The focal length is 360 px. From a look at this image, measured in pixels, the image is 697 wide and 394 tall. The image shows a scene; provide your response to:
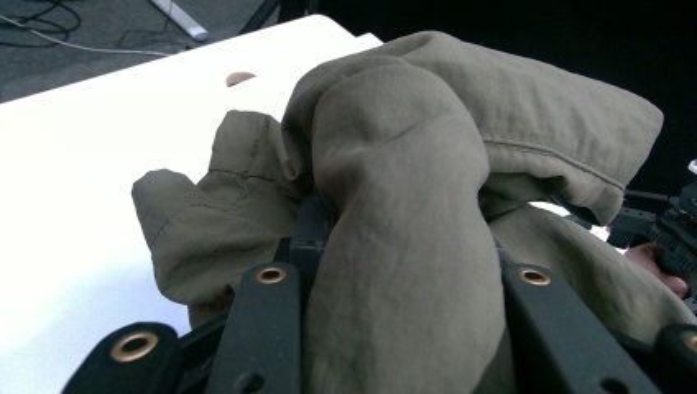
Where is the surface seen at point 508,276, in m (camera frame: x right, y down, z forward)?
(0.034, 0.017, 0.074)

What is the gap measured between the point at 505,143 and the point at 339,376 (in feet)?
0.266

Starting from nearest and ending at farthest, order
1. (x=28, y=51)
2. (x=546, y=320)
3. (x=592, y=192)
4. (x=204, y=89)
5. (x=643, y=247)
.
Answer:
(x=546, y=320) < (x=592, y=192) < (x=643, y=247) < (x=204, y=89) < (x=28, y=51)

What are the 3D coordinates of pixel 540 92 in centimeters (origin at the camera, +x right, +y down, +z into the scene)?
(5.9, -3.2, 10.8)

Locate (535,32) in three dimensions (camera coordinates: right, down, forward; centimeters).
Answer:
(49.2, -43.0, 92.2)

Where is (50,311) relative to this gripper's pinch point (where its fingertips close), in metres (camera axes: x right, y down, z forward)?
(-0.212, 0.071, 0.127)

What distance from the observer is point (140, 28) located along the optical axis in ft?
4.756

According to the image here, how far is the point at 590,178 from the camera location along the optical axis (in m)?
0.118

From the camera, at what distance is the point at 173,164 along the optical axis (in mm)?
335

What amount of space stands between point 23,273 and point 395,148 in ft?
0.976

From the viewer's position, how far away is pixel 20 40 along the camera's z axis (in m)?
1.227

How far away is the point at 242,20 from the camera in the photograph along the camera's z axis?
1709mm

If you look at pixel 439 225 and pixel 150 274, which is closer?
pixel 439 225

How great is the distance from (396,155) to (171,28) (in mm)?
1770

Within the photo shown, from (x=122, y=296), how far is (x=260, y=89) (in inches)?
10.83

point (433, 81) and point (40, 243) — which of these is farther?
point (40, 243)

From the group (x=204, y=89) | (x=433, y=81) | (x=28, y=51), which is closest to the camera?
(x=433, y=81)

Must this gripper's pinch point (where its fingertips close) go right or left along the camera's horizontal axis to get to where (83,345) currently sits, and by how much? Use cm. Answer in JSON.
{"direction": "left", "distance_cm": 18.6}

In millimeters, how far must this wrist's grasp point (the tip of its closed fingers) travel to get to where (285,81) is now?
387

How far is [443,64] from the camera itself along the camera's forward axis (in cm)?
10.1

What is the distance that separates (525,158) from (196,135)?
13.12 inches

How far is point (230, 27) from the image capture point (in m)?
1.646

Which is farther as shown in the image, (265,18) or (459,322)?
(265,18)

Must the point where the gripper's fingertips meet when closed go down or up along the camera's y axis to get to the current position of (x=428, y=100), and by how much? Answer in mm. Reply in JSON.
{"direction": "up", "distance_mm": 30}

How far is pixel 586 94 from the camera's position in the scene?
122mm

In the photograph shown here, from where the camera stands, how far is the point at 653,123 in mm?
127

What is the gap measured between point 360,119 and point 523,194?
0.213ft
